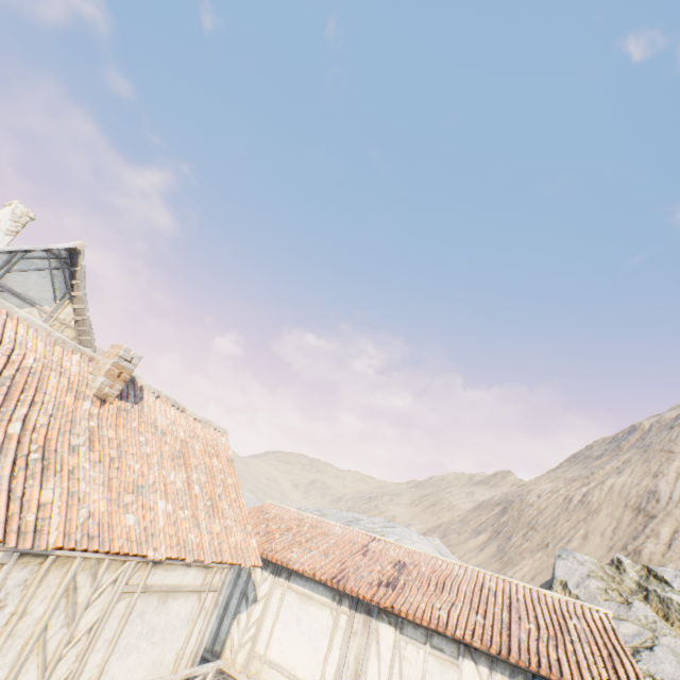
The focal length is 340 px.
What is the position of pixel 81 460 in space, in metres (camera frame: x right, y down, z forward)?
(-4.46, 2.08, 5.87)

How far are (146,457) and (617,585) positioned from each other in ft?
70.4

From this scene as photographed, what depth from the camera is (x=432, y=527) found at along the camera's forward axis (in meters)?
67.6

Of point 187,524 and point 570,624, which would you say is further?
point 570,624

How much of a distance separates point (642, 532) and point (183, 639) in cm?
4765

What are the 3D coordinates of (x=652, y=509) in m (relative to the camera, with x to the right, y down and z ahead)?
(35.78, 19.38, 38.88)

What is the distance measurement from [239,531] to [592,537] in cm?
4712

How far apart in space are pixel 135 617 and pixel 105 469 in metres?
2.58

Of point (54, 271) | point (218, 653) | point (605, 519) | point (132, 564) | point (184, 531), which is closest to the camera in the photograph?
point (132, 564)

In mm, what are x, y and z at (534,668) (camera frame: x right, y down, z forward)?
(4005, 6755, 6984)

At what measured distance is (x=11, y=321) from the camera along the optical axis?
20.7 ft

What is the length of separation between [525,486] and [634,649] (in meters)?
62.9

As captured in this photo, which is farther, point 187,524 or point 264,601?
point 264,601

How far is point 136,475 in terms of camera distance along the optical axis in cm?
678

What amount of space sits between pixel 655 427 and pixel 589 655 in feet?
254

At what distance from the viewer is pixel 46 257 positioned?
449 inches

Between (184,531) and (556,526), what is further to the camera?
(556,526)

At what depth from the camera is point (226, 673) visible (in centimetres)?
969

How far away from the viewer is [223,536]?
316 inches

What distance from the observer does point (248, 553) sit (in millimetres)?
8500

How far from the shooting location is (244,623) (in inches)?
404

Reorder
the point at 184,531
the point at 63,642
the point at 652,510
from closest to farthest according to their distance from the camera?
the point at 63,642 < the point at 184,531 < the point at 652,510

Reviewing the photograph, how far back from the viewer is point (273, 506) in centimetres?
1480
